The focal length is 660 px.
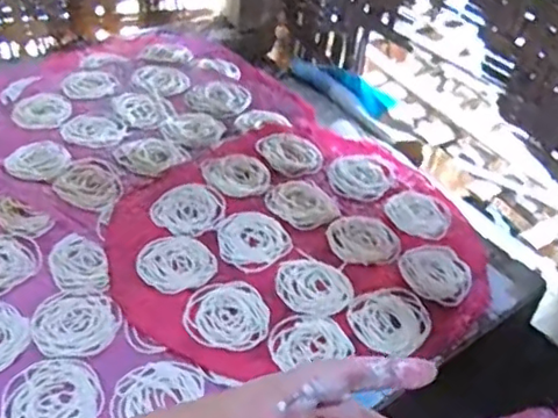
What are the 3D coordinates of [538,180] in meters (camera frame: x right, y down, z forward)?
(0.414, -0.045, 1.055)

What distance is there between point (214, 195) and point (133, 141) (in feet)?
0.440

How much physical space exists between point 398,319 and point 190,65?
1.546ft

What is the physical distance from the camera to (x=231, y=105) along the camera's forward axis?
81.2 cm

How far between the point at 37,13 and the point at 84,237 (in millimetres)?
565

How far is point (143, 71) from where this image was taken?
2.774 ft

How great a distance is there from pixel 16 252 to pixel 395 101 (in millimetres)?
691

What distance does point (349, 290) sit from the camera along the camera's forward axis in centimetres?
59.5

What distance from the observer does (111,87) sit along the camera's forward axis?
815 millimetres

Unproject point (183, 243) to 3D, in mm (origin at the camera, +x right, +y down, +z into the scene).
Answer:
(-89, 32, 615)

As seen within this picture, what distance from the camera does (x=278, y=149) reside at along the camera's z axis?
74.0 centimetres

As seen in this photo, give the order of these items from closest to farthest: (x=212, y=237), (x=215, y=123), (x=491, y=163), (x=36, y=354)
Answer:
(x=36, y=354), (x=212, y=237), (x=215, y=123), (x=491, y=163)

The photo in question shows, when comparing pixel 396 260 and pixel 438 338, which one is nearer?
pixel 438 338

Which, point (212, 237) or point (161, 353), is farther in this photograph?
point (212, 237)

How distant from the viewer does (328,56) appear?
1.153m

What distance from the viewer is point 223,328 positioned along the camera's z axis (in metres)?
0.546

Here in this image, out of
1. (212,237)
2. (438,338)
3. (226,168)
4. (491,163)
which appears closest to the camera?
(438,338)

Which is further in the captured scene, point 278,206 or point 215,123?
point 215,123

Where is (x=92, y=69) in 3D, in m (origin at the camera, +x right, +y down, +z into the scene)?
(-0.239, -0.179, 0.844)

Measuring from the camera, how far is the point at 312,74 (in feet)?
3.815

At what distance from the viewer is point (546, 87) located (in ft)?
2.644

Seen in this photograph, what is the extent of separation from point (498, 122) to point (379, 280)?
2.020 ft

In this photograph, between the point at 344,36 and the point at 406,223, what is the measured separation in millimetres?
526
